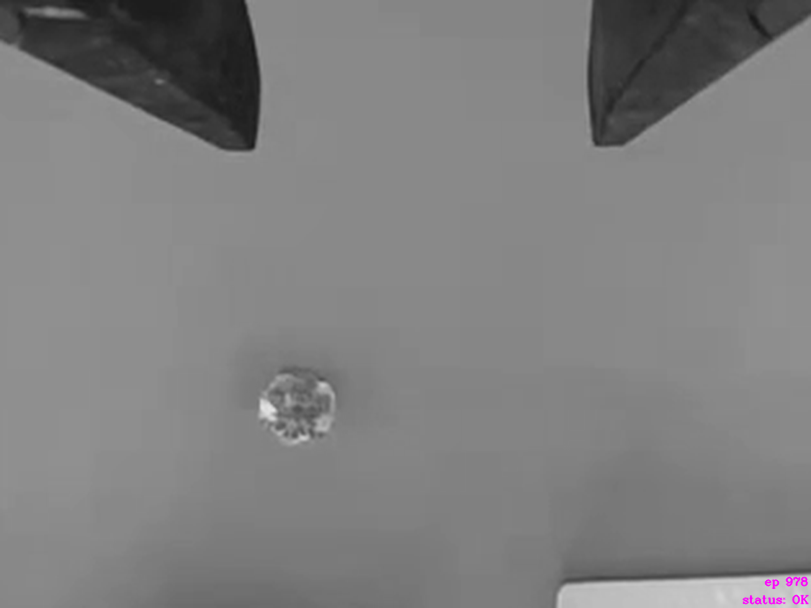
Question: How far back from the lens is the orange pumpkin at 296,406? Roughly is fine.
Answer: 10 in.

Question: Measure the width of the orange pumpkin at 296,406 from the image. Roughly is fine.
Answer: 1 in.

